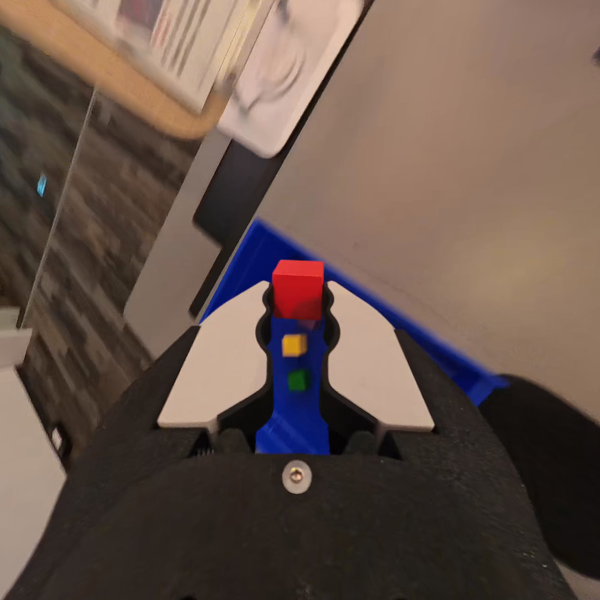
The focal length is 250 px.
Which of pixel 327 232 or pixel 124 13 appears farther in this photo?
pixel 327 232

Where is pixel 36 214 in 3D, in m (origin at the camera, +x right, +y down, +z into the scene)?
(-2.442, -0.793, 2.335)

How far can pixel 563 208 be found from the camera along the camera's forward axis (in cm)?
25.2

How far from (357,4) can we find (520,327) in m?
0.46

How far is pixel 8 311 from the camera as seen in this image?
242.2 cm

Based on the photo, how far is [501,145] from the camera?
0.27m

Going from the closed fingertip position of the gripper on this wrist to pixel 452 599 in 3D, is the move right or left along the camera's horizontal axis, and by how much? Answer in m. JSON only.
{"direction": "right", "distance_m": 0.023}

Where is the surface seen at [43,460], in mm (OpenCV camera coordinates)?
(-2022, 1263, 1985)

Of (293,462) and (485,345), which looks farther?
(485,345)

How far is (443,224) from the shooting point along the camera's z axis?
0.975 feet

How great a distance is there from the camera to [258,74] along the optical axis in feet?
1.28

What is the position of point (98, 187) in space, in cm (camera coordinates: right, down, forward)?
(-150.5, -84.4, 188.1)

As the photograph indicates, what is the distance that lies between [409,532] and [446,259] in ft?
1.01

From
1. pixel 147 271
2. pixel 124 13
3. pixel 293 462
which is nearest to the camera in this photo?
pixel 293 462

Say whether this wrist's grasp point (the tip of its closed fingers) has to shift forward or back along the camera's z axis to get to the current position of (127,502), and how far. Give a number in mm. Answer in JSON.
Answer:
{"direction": "back", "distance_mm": 99}

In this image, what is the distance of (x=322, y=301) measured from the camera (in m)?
0.12

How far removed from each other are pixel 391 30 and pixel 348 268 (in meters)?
0.30

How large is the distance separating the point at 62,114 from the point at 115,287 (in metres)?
1.65

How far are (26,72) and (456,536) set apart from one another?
13.812 feet

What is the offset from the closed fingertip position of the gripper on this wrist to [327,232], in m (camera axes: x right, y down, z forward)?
(0.041, -0.088, 0.213)

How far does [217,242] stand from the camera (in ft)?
1.45

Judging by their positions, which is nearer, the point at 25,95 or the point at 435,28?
the point at 435,28

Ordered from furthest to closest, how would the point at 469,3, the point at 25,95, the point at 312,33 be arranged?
1. the point at 25,95
2. the point at 312,33
3. the point at 469,3

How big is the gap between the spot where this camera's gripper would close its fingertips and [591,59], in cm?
37.5

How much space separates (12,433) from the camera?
6.627 ft

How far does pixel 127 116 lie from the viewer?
1.73m

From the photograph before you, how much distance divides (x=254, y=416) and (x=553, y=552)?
37.2 centimetres
